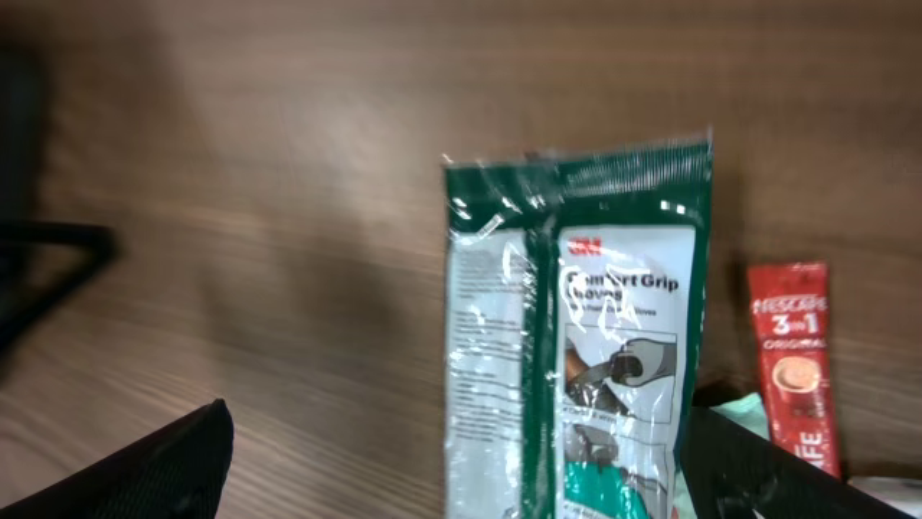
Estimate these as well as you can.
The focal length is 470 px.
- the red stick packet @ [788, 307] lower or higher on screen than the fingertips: Higher
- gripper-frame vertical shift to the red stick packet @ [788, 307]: Down by 1.5 inches
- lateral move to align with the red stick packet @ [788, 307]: Right by 6.0 inches
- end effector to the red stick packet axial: 4.5 inches
